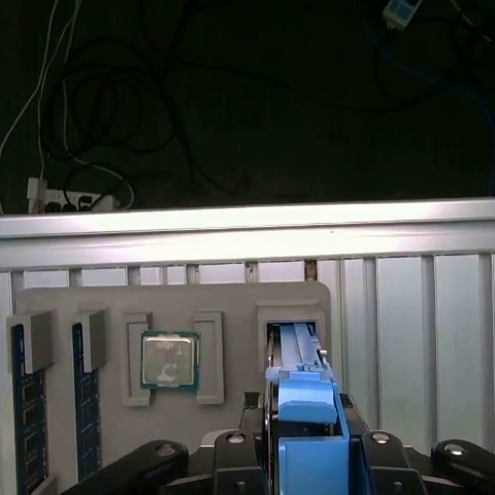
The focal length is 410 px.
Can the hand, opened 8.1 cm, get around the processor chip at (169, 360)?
Yes
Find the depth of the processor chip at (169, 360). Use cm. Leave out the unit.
26
